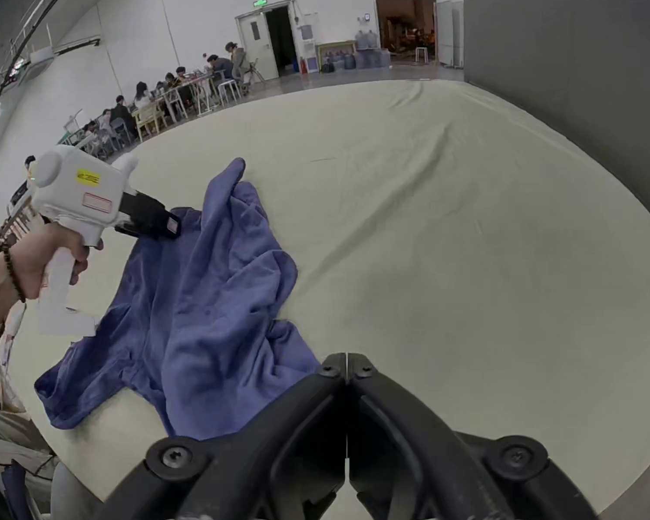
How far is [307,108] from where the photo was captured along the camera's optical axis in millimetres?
797

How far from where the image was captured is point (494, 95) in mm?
715

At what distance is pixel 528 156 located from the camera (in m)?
0.384

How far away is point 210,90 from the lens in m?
4.491

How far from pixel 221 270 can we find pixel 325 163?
0.943 feet

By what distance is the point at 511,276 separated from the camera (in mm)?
228

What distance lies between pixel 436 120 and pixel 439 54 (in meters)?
7.095

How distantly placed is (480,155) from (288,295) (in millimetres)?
454

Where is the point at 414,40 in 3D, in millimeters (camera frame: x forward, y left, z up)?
(4915, -2450, 6375)

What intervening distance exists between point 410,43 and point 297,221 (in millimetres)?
8170

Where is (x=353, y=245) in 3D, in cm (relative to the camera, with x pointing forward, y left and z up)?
(30.4, -3.5, 1.8)

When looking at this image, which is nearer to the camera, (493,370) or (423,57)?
(493,370)

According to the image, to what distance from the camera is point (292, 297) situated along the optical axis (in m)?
0.270

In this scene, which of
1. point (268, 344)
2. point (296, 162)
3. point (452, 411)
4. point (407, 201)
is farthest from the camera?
point (296, 162)

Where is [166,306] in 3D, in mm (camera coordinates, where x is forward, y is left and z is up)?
(300, 223, -66)

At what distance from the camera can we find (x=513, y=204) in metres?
0.300

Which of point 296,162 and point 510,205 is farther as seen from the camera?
point 296,162

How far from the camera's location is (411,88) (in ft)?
2.719

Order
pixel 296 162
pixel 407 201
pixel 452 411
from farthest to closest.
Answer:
pixel 296 162 → pixel 407 201 → pixel 452 411

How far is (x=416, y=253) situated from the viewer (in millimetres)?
278

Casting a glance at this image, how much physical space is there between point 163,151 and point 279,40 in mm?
6972

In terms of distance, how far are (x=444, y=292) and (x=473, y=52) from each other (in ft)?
4.065
